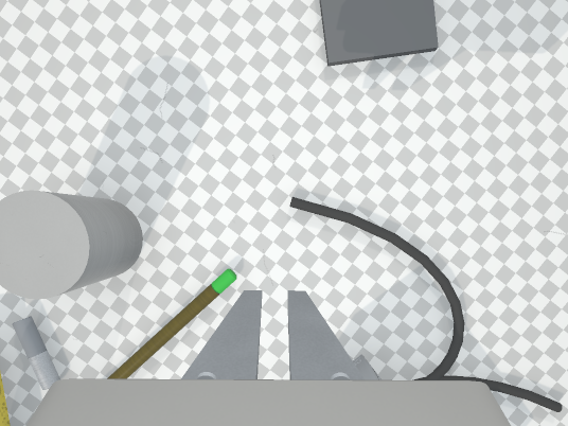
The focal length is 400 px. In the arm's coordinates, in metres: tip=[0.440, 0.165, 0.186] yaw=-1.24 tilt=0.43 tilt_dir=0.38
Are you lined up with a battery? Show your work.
Battery: pixel (36, 352)
Going straight down, the gripper lands at: (278, 267)
Gap right in the image ~ -0.142 m
Gap up in the image ~ -0.053 m
Image right, in the arm's axes = (cos(yaw), sin(yaw)) = (cos(-1.24), sin(-1.24)) = (0.325, -0.946)
Image up, in the arm's axes = (-sin(yaw), cos(yaw)) = (0.946, 0.325)
Move = gap right * image right + gap up * image up = -0.142 * (0.325, -0.946) + (-0.053) * (0.946, 0.325) = (-0.096, 0.117) m
New position = tip + move = (0.440, 0.165) + (-0.096, 0.117) = (0.344, 0.282) m
Distance to move = sqrt((-0.096)**2 + 0.117**2) = 0.151 m
Lined up (within 0.02 m)? 0.151 >= 0.02, so no
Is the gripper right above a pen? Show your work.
Pen: pixel (175, 325)
Going straight down, the gripper lands at: (278, 267)
Gap right in the image ~ -0.061 m
Gap up in the image ~ -0.035 m
Image right, in the arm's axes = (cos(yaw), sin(yaw)) = (cos(-1.24), sin(-1.24)) = (0.325, -0.946)
Image up, in the arm's axes = (-sin(yaw), cos(yaw)) = (0.946, 0.325)
Move = gap right * image right + gap up * image up = -0.061 * (0.325, -0.946) + (-0.035) * (0.946, 0.325) = (-0.053, 0.046) m
New position = tip + move = (0.440, 0.165) + (-0.053, 0.046) = (0.387, 0.211) m
Distance to move = sqrt((-0.053)**2 + 0.046**2) = 0.070 m
Lined up (within 0.02 m)? 0.070 >= 0.02, so no
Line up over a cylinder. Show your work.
Cylinder: pixel (57, 242)
Going straight down, the gripper lands at: (278, 267)
Gap right in the image ~ -0.096 m
Gap up in the image ~ 0.017 m
Image right, in the arm's axes = (cos(yaw), sin(yaw)) = (cos(-1.24), sin(-1.24)) = (0.325, -0.946)
Image up, in the arm's axes = (-sin(yaw), cos(yaw)) = (0.946, 0.325)
Move = gap right * image right + gap up * image up = -0.096 * (0.325, -0.946) + 0.017 * (0.946, 0.325) = (-0.015, 0.096) m
New position = tip + move = (0.440, 0.165) + (-0.015, 0.096) = (0.425, 0.261) m
Distance to move = sqrt((-0.015)**2 + 0.096**2) = 0.097 m
Lined up before the move (within 0.02 m)? 0.097 >= 0.02, so no
